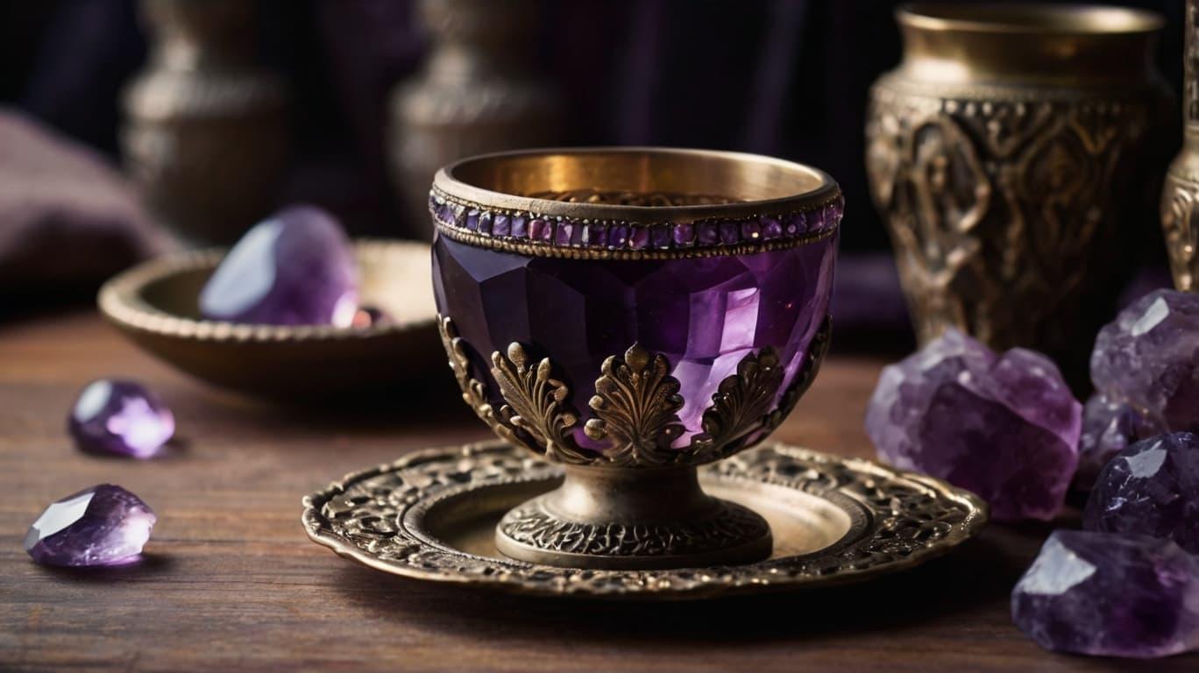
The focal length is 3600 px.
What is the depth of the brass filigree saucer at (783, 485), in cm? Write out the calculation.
Edge pixels: (302, 515), (978, 528)
Actual span: about 13.9 cm
Span in the image = sqrt((978 - 302)^2 + (528 - 515)^2) = 676 px
Distance = focal length * actual span / span in the image = 3600 * 13.9 / 676 = 74.0 cm
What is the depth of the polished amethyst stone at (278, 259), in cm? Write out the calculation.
Edge pixels: (200, 291), (359, 292)
Actual span: about 3.9 cm
Span in the image = sqrt((359 - 200)^2 + (292 - 291)^2) = 159 px
Distance = focal length * actual span / span in the image = 3600 * 3.9 / 159 = 88.3 cm
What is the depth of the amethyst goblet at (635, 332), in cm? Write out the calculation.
Edge pixels: (635, 146), (635, 570)
Actual span: about 8.3 cm
Span in the image = 570 - 146 = 424 px
Distance = focal length * actual span / span in the image = 3600 * 8.3 / 424 = 70.5 cm
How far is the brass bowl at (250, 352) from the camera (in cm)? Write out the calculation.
Edge pixels: (99, 313), (433, 293)
Actual span: about 7.9 cm
Span in the image = sqrt((433 - 99)^2 + (313 - 293)^2) = 335 px
Distance = focal length * actual span / span in the image = 3600 * 7.9 / 335 = 84.9 cm
